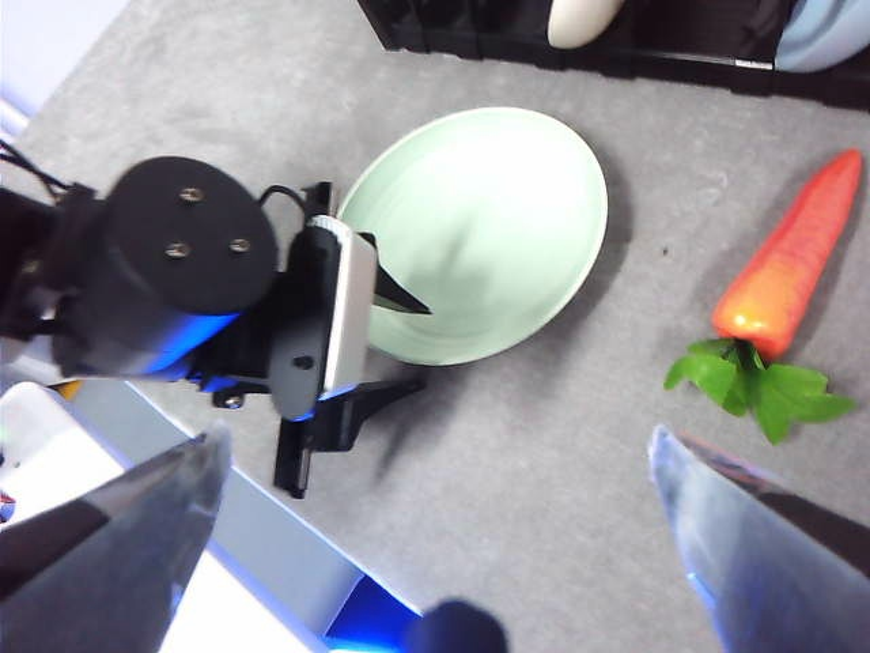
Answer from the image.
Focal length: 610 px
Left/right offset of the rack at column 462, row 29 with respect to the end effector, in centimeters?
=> 1.5 cm right, more or less.
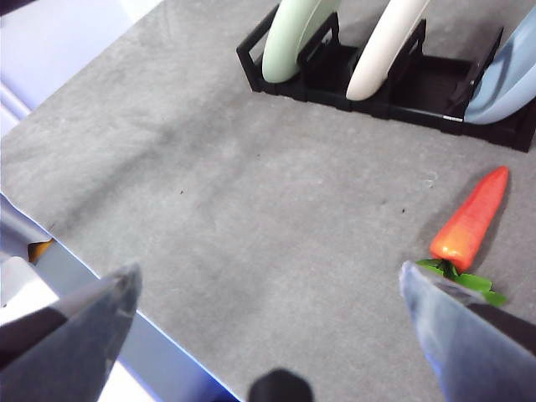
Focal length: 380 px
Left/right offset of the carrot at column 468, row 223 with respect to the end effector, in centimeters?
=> 18.5 cm right, more or less.
